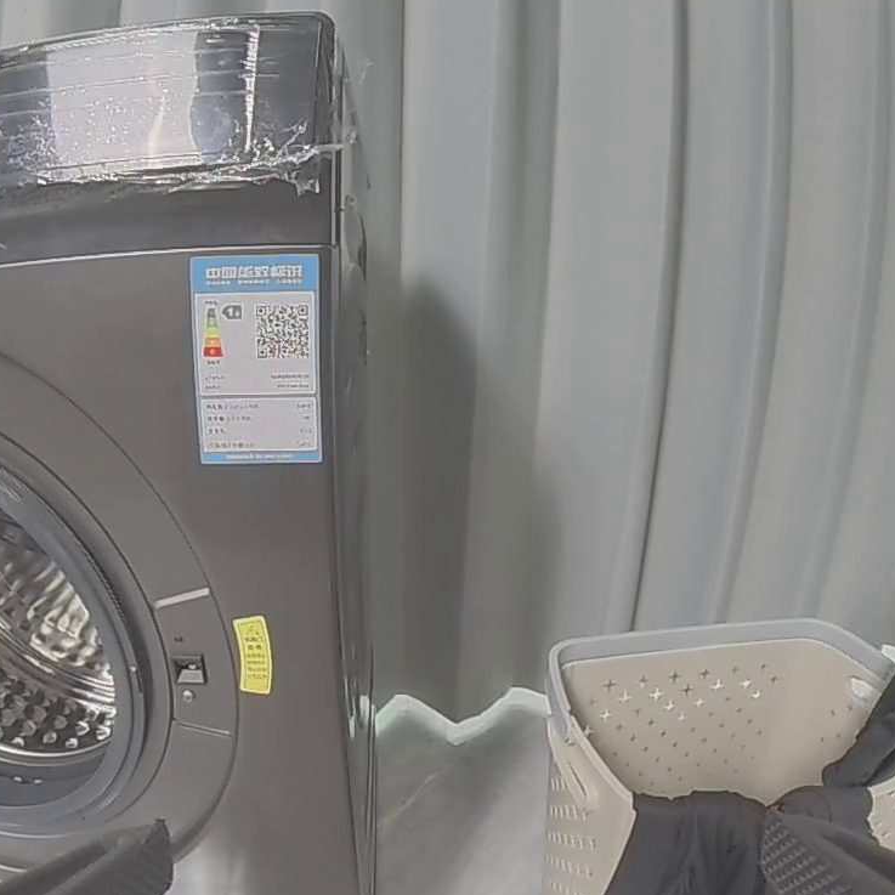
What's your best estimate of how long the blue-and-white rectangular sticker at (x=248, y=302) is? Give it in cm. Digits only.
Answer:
11.0
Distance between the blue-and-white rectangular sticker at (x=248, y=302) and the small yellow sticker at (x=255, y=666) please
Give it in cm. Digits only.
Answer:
21.6
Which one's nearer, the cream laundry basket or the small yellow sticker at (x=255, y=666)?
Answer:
small yellow sticker
